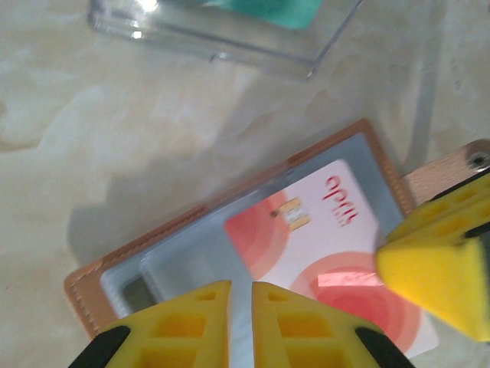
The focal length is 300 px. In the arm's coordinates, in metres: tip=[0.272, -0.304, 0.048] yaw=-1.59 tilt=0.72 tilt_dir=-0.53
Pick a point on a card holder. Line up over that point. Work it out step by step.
Card holder: pixel (191, 261)
Where the gripper would land: (209, 281)
Offset right in the image ≈ -0.010 m
Offset up in the image ≈ 0.010 m
Image right, in the arm's axes = (cos(yaw), sin(yaw)) = (cos(-1.59), sin(-1.59)) = (-0.019, -1.000)
Image up, in the arm's axes = (-sin(yaw), cos(yaw)) = (1.000, -0.019)
Move = offset right × image right + offset up × image up = -0.010 × (-0.019, -1.000) + 0.010 × (1.000, -0.019) = (0.010, 0.010) m
New position = tip + move = (0.272, -0.304) + (0.010, 0.010) = (0.282, -0.294) m
Length of the move = √(0.010² + 0.010²) = 0.014 m
Lined up already (within 0.02 m)? 0.014 < 0.02, so yes
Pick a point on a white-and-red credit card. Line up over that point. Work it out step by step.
White-and-red credit card: pixel (337, 252)
Where the gripper would land: (209, 281)
Offset right in the image ≈ 0.044 m
Offset up in the image ≈ 0.013 m
Image right, in the arm's axes = (cos(yaw), sin(yaw)) = (cos(-1.59), sin(-1.59)) = (-0.019, -1.000)
Image up, in the arm's axes = (-sin(yaw), cos(yaw)) = (1.000, -0.019)
Move = offset right × image right + offset up × image up = 0.044 × (-0.019, -1.000) + 0.013 × (1.000, -0.019) = (0.012, -0.044) m
New position = tip + move = (0.272, -0.304) + (0.012, -0.044) = (0.284, -0.348) m
Length of the move = √(0.012² + (-0.044)²) = 0.046 m
Lined up already (within 0.02 m)? 0.046 ≥ 0.02, so no
